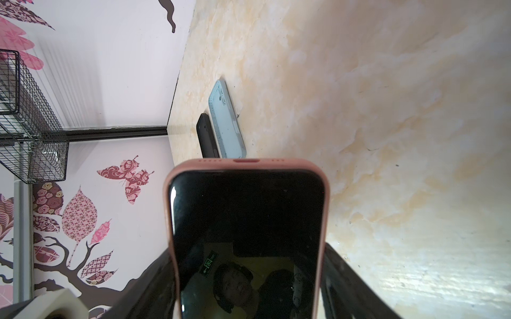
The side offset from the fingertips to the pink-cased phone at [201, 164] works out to 0.02 metres to the left.
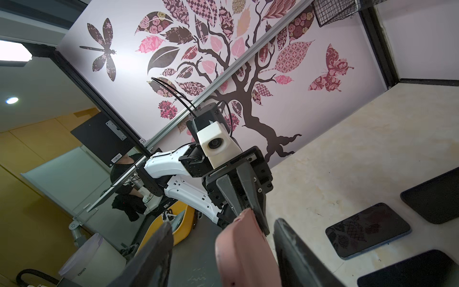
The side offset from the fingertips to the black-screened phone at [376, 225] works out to 0.34 metres to the right.
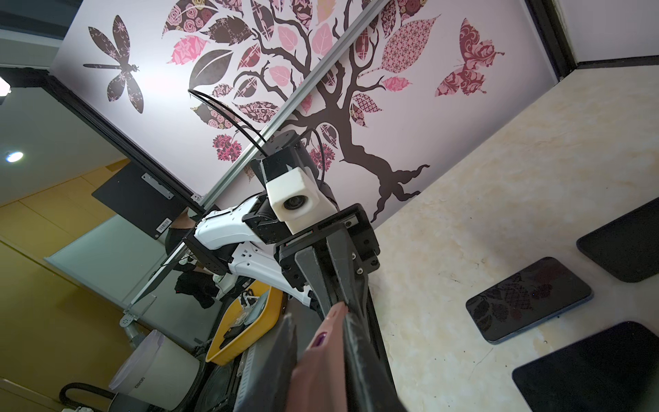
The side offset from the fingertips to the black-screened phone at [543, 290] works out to 0.33 metres to the right.
